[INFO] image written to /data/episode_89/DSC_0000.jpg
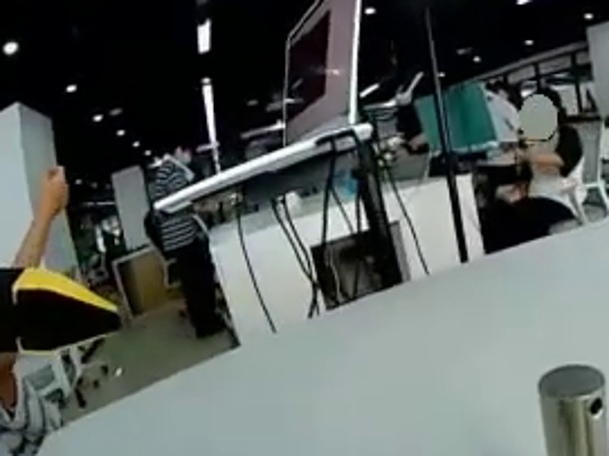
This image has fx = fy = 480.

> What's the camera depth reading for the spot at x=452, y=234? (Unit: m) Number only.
2.01
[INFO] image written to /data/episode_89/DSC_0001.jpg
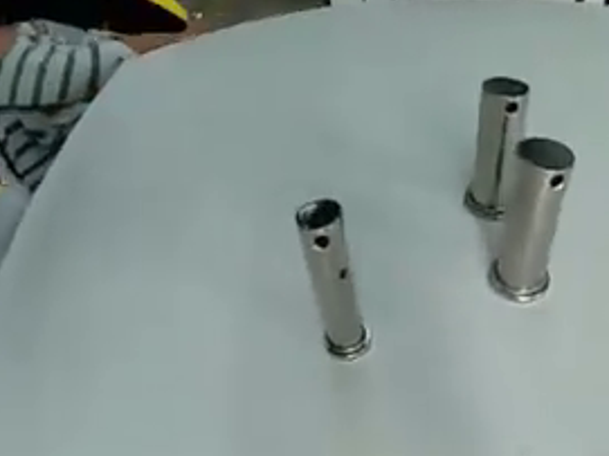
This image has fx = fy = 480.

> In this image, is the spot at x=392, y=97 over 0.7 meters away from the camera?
No.
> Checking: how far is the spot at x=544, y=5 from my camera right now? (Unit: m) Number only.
0.46
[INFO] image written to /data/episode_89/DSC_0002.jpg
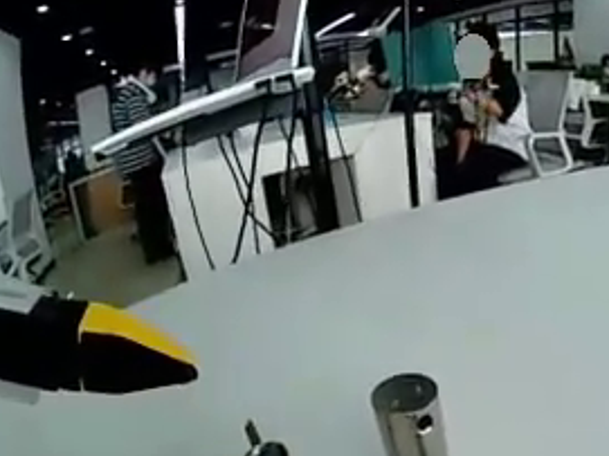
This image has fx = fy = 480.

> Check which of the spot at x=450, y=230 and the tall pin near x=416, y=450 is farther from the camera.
spot at x=450, y=230
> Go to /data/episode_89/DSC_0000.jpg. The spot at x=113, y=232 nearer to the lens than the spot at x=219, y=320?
No.
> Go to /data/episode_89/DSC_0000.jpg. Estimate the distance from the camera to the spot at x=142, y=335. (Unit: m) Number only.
4.34
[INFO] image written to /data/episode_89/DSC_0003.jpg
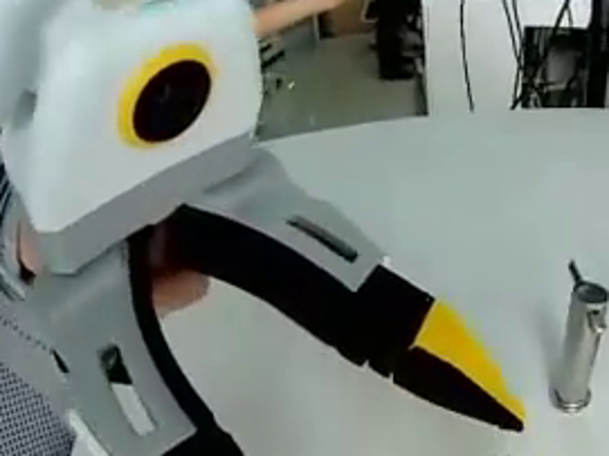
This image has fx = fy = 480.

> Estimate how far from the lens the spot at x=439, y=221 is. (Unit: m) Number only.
0.31
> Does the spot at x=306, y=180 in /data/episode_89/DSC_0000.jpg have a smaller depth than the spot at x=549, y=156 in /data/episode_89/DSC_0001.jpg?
No.
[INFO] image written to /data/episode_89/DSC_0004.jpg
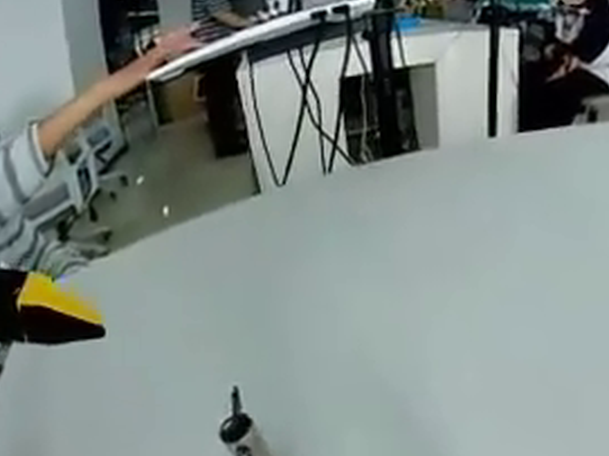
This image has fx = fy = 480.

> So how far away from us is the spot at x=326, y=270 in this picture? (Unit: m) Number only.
0.35
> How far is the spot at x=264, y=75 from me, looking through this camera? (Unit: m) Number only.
1.95
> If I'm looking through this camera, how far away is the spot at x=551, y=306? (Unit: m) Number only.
0.25
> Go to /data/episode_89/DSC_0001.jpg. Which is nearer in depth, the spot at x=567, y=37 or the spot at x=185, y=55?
spot at x=567, y=37
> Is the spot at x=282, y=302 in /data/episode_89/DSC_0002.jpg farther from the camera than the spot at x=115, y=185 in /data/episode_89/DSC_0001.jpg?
Yes.
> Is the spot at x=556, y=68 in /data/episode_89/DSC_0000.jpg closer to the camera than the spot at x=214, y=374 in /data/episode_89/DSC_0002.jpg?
No.
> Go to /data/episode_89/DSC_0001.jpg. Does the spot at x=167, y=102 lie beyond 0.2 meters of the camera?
Yes.
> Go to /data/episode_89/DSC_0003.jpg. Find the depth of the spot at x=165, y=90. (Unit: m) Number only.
0.11
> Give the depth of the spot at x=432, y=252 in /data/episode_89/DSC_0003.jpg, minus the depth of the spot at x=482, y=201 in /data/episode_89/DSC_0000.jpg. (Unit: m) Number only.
-1.98
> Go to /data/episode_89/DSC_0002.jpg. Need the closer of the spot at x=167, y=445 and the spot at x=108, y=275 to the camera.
spot at x=167, y=445
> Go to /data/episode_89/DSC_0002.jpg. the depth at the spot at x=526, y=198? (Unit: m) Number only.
0.51
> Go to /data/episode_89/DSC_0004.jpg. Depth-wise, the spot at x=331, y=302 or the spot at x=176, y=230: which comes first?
spot at x=331, y=302
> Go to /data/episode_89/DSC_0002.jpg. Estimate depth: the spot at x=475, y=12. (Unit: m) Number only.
5.28
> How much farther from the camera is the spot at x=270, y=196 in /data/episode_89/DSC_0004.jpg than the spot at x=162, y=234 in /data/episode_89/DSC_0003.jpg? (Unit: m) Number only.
0.35
